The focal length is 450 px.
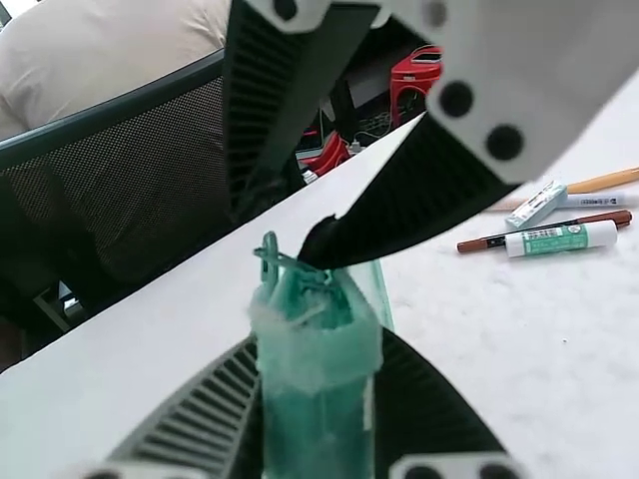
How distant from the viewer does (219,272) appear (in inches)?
19.89

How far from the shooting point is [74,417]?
15.75 inches

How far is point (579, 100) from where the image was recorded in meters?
0.07

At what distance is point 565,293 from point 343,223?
0.29m

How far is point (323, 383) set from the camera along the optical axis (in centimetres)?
10.2

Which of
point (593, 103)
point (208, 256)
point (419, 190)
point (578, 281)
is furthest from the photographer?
point (208, 256)

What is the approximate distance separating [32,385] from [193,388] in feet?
1.50

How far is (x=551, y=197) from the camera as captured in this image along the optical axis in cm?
39.9

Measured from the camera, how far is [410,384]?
0.10 metres

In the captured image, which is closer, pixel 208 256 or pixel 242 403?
pixel 242 403

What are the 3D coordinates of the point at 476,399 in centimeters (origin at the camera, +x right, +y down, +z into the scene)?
(10.3, 10.4, 29.7)

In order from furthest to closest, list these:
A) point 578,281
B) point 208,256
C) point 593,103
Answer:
point 208,256
point 578,281
point 593,103

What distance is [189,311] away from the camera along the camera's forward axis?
1.531ft

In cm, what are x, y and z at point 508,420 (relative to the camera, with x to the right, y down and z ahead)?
(11.6, 11.1, 28.0)

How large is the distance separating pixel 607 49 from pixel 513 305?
12.07 inches

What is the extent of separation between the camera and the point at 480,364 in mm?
317

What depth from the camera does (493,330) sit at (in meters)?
0.34

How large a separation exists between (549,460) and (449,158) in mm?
238

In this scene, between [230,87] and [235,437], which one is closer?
[235,437]

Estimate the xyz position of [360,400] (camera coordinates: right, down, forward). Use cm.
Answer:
(1.0, 3.8, 10.6)

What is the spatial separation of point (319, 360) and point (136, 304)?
0.46 meters

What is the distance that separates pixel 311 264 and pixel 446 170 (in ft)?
0.15

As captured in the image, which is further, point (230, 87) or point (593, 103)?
point (230, 87)
